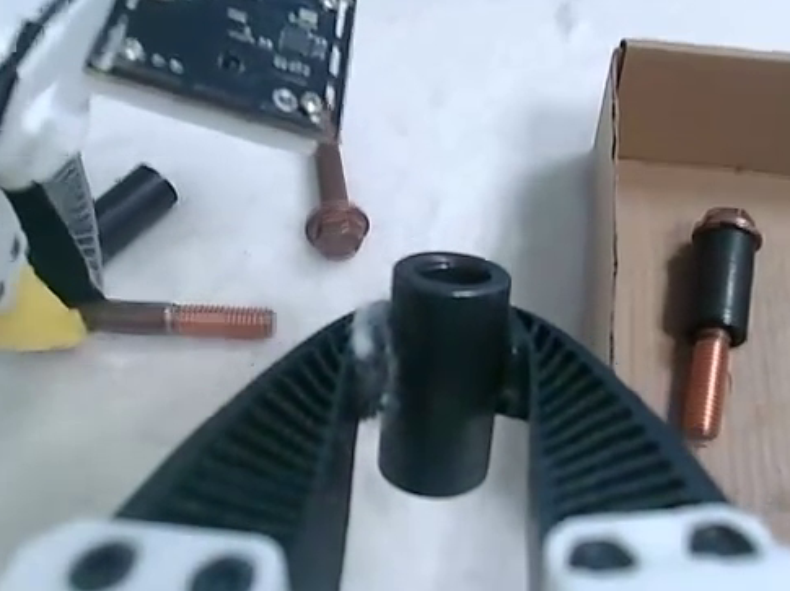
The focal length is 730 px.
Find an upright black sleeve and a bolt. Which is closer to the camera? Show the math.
Upright black sleeve: pixel (445, 391), depth ≈ 11.9 cm
Bolt: pixel (329, 214), depth ≈ 23.8 cm
Comparison: 11.9 < 23.8
Closer: upright black sleeve
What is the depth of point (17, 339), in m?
0.19
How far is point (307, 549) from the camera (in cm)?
8.3
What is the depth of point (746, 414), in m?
0.20
